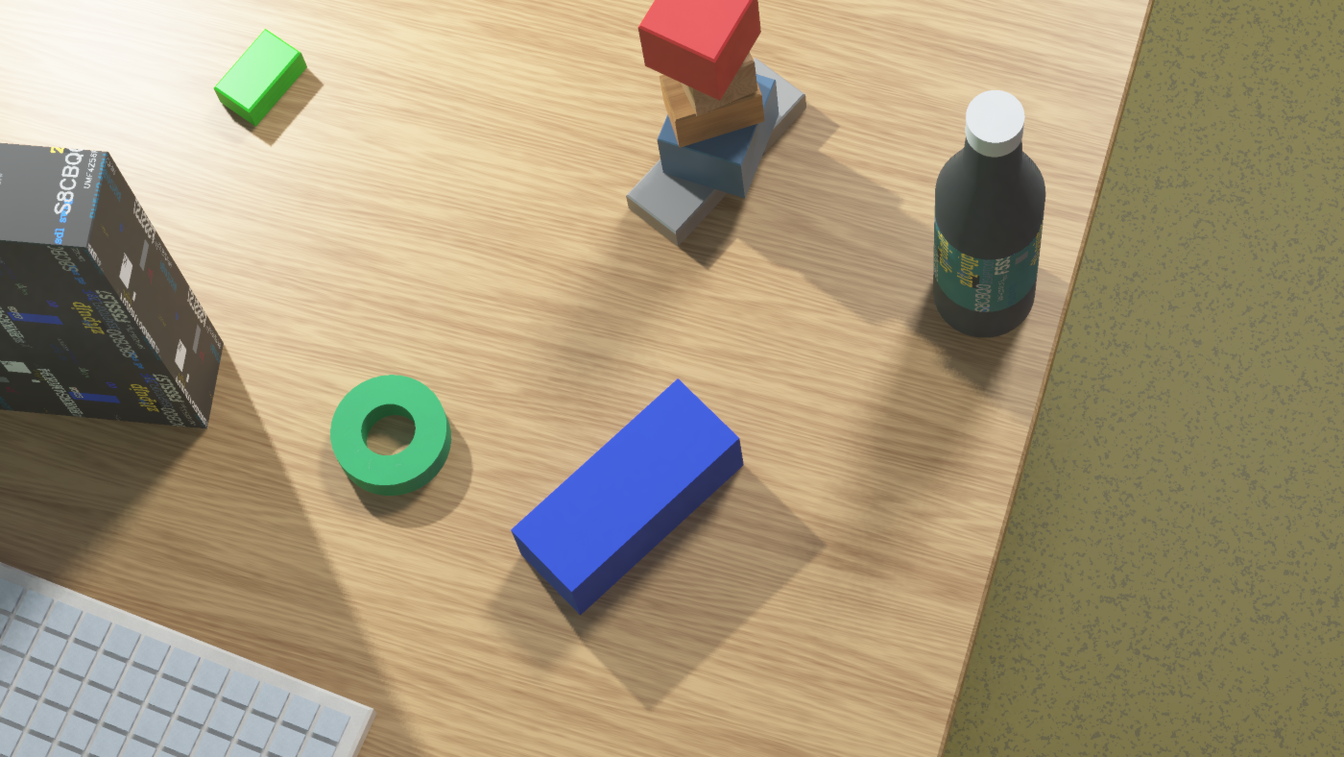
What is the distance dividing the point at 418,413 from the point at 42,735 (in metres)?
0.280

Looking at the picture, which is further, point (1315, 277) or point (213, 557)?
point (1315, 277)

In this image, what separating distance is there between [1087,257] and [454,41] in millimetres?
927

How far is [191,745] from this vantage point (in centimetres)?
159.8

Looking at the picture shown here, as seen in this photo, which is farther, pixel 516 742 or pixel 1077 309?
pixel 1077 309

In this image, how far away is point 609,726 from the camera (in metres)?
1.601

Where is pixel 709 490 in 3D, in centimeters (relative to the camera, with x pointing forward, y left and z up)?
(163.7, -2.2, -6.4)

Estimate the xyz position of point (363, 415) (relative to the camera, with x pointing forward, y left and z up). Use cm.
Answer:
(166.0, 18.0, -2.2)

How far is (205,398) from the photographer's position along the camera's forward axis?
1.675m

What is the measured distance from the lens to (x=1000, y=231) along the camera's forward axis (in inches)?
60.33

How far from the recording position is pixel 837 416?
1657 mm

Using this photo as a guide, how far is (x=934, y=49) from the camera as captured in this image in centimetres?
173.8

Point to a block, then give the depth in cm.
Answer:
(629, 496), 160.0 cm

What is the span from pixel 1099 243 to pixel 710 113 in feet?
3.229

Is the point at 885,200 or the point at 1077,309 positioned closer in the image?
the point at 885,200

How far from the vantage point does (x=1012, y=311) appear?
5.380ft

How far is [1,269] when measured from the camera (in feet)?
4.854

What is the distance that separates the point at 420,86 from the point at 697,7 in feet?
0.882
